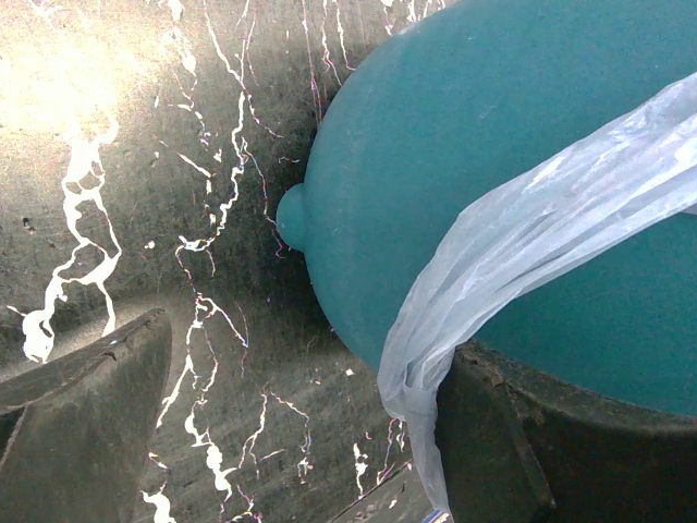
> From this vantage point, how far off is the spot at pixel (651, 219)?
10.4 cm.
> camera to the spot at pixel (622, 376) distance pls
11.9 cm.
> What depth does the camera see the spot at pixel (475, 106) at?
13.5 cm.
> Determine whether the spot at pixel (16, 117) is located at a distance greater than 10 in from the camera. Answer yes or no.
No.
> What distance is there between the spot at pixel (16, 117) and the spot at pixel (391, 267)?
14.5 cm.
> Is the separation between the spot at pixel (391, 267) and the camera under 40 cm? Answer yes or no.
Yes.
